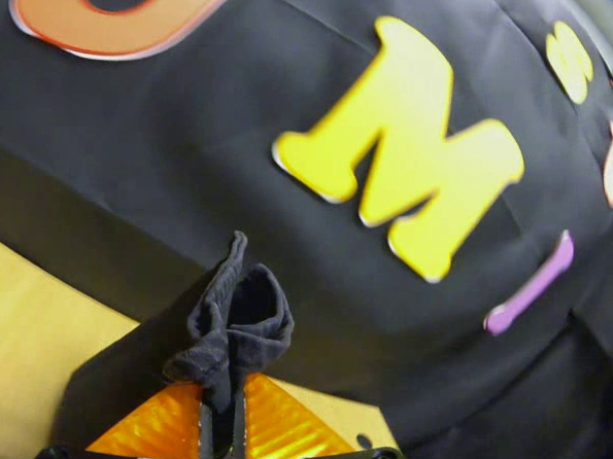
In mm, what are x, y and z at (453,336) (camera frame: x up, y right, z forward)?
(-229, 302, 578)

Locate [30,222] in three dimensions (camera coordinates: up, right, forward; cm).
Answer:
(1.3, -33.4, 30.0)

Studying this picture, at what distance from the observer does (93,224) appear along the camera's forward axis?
1.027 feet

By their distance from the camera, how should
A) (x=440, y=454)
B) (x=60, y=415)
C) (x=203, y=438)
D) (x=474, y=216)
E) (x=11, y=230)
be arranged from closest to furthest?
(x=203, y=438) < (x=60, y=415) < (x=11, y=230) < (x=474, y=216) < (x=440, y=454)

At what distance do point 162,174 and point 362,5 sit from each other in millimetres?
325

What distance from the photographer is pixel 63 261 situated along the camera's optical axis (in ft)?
1.113

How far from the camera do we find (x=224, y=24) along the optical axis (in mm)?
274

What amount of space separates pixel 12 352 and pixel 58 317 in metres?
0.098

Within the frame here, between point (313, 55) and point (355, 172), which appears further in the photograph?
point (355, 172)

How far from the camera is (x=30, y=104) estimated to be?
0.774 feet

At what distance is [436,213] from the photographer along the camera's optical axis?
1.399 feet

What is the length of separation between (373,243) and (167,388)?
0.347 m

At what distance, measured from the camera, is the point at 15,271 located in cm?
31.3

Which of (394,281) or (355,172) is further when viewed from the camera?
(394,281)

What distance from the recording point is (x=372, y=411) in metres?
0.638

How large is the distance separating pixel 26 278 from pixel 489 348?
86.4cm

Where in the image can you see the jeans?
(234,316)

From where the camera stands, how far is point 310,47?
306 millimetres
